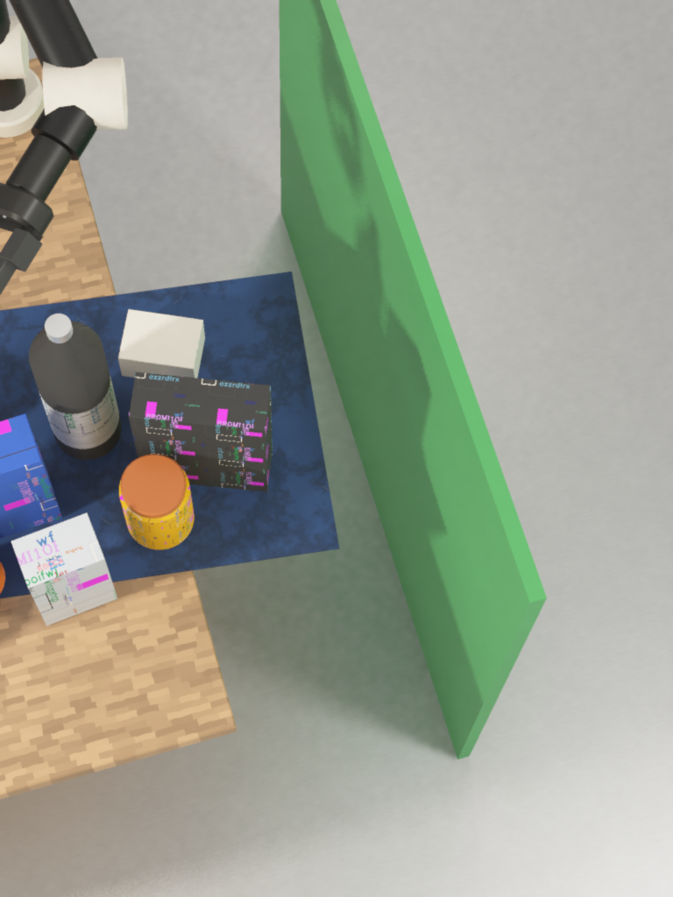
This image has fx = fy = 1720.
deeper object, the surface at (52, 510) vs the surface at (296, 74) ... The surface at (296, 74)
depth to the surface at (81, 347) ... 7 feet
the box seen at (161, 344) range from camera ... 7 feet
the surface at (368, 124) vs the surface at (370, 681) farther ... The surface at (370, 681)
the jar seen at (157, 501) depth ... 7 feet
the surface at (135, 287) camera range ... 10 feet
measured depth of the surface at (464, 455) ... 7 feet
